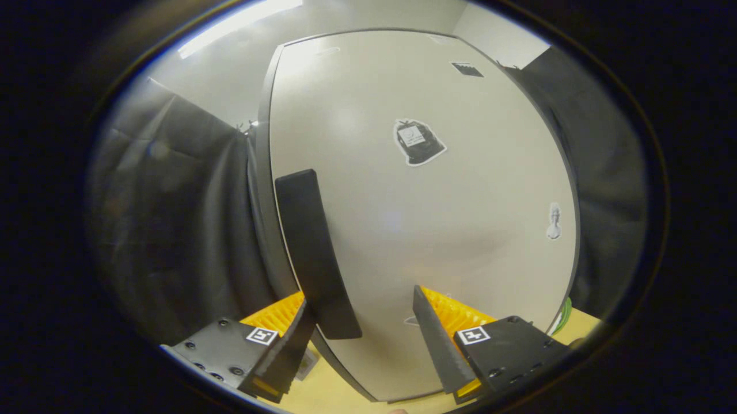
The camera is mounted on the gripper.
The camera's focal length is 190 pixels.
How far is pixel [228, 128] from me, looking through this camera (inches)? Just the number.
25.5
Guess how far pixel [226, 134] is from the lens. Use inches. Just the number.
25.1
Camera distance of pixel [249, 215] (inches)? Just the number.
28.3
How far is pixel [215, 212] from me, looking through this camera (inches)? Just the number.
21.4
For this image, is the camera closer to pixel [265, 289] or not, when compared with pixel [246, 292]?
no
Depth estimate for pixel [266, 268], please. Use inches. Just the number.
27.9
